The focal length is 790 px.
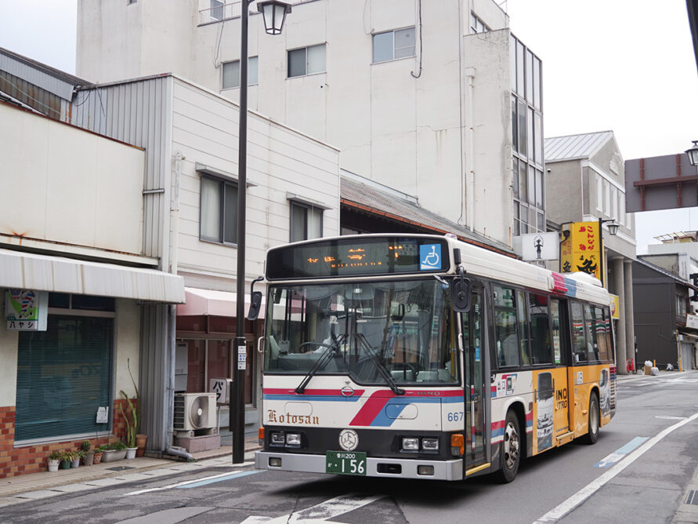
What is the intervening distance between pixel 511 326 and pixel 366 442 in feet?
9.54

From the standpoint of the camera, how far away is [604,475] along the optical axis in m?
11.2

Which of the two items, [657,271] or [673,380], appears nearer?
[673,380]

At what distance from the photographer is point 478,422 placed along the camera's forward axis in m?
9.18

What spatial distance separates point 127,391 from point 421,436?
7192 mm

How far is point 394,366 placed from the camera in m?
8.91

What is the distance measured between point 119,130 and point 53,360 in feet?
15.7

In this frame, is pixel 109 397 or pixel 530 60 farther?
pixel 530 60

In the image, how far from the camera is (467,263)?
9322mm

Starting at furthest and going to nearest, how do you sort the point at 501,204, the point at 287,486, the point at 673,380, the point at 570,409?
1. the point at 673,380
2. the point at 501,204
3. the point at 570,409
4. the point at 287,486

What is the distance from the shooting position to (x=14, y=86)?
1630cm

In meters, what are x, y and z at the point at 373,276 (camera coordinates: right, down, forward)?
(0.29, 0.17, 9.30)

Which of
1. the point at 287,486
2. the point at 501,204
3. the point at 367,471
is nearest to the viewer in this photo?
the point at 367,471

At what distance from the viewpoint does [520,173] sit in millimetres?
36543

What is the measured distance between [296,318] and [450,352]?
6.36 ft

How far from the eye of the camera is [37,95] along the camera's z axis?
1624 centimetres

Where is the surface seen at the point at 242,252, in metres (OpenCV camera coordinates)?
(-1.82, -0.15, 13.45)

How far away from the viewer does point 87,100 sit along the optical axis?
1573 centimetres

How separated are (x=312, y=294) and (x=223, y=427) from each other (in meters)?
7.59

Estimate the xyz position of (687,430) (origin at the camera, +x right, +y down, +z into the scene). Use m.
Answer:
(7.52, 3.74, 17.54)

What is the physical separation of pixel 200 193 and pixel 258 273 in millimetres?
2595

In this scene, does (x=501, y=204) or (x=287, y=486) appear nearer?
(x=287, y=486)

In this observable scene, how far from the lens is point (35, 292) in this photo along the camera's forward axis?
11.7 metres
